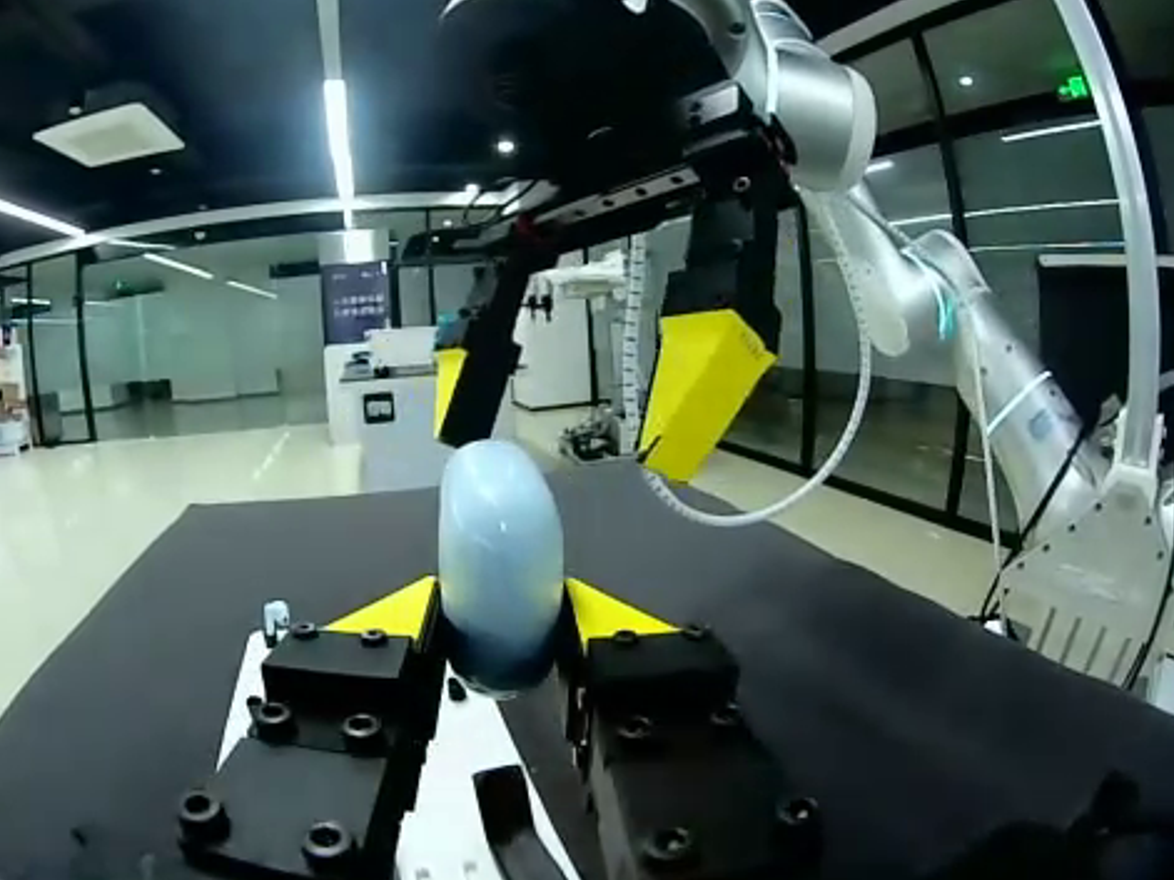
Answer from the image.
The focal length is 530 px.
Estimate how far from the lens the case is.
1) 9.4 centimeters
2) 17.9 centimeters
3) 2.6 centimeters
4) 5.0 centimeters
1) 9.4 centimeters
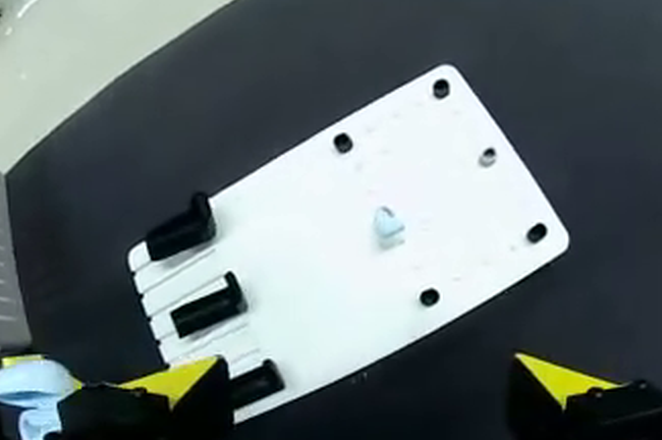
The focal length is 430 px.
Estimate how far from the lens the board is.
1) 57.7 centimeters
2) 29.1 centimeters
2) 29.1 centimeters
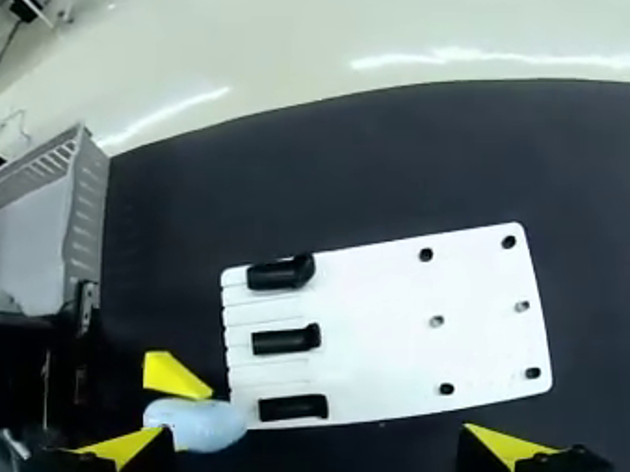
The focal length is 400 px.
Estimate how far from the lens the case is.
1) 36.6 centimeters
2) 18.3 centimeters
2) 18.3 centimeters
